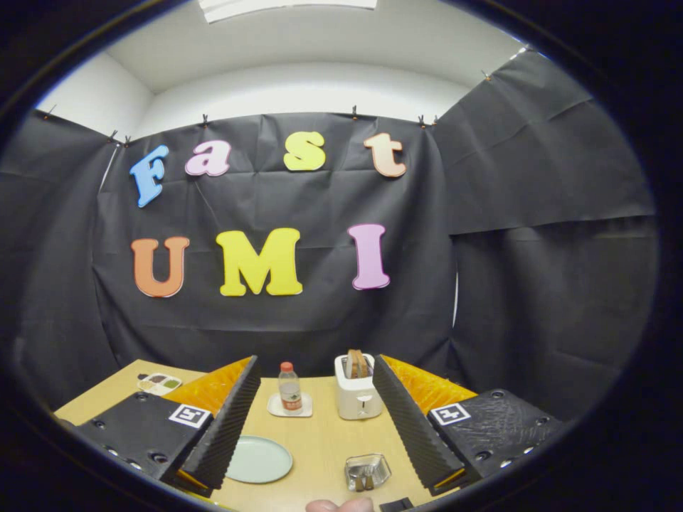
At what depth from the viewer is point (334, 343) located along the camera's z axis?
0.877 meters

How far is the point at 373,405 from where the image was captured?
1.562 feet

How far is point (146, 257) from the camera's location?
2.404ft

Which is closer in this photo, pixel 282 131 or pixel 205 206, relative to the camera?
pixel 205 206

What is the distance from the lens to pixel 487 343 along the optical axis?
2.173ft

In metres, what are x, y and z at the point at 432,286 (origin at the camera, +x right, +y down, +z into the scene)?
(0.388, 0.144, 0.914)

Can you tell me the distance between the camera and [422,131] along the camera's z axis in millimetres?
967

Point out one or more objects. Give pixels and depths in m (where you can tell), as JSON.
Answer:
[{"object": "tabletop", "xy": [321, 436]}, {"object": "water bottle", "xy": [288, 387]}, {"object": "pale green plate", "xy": [258, 459]}, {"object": "white toaster", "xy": [358, 394], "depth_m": 0.467}, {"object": "wire cutlery holder", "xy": [368, 472]}]

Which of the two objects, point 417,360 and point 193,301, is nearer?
point 193,301

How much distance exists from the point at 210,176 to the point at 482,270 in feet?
3.900

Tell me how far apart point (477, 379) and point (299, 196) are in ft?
3.691

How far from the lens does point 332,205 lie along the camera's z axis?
2.996 feet

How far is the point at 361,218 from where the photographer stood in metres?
0.929

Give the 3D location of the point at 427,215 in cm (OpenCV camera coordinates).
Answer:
(37.9, -20.3, 93.6)

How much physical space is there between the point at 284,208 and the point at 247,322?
543 mm

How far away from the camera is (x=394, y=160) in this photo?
964 mm

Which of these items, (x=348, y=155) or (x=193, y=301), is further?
(x=348, y=155)

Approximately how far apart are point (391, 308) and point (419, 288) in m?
0.151
